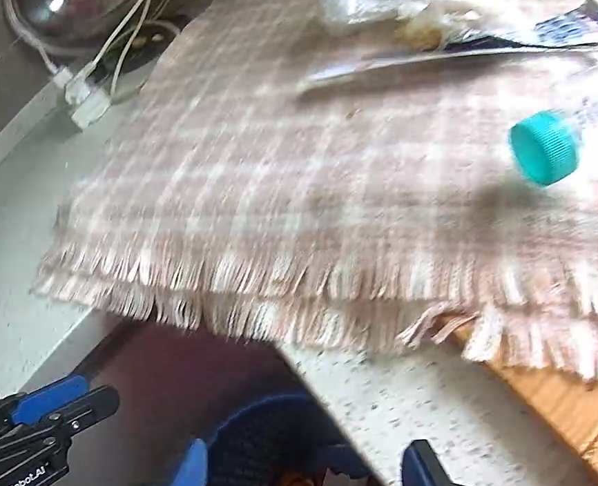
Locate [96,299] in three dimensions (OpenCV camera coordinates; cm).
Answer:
(-15.4, 3.8, 29.5)

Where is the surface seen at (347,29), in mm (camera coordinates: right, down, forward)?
(46, -211, 376)

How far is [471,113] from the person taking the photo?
237 millimetres

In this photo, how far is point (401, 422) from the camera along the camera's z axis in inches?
6.72

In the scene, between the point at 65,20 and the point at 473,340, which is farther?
the point at 65,20

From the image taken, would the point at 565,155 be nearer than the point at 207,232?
Yes

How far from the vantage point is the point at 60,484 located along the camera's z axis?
383 mm

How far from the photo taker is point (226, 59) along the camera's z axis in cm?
42.8

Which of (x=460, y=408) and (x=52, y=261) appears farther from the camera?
(x=52, y=261)

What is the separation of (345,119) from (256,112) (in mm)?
85

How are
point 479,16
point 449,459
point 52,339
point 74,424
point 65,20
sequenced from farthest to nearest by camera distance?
1. point 65,20
2. point 52,339
3. point 479,16
4. point 74,424
5. point 449,459

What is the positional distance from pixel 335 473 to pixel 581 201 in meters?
0.542

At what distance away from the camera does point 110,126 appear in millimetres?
475

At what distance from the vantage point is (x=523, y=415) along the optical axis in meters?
0.152

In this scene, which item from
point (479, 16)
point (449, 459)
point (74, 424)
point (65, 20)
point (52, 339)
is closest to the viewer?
point (449, 459)

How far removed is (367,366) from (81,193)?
0.317m

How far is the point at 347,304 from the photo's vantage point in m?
0.207

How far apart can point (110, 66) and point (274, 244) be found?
532 mm

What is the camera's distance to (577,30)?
0.814 ft

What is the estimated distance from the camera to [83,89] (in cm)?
50.3

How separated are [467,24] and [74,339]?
372 millimetres

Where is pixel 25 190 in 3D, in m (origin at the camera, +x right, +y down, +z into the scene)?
(-0.377, -0.093, 0.504)

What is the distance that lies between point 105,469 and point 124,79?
52.8 centimetres
